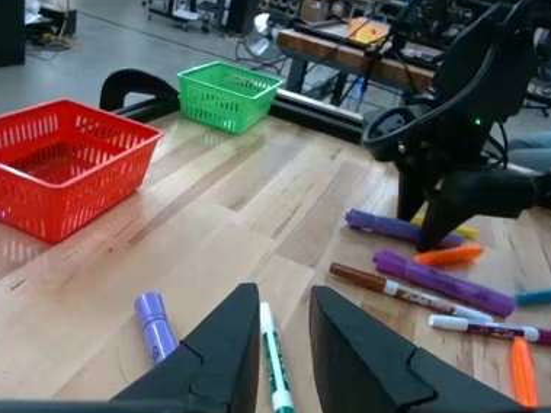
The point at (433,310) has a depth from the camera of 15.4 in.
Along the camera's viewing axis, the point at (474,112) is 14.4 in out.
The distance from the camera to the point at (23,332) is 10.3 in.
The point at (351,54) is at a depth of 74.7 in.
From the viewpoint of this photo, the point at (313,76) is 86.1 in away.
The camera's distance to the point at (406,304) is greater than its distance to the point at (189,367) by 12.8 in.
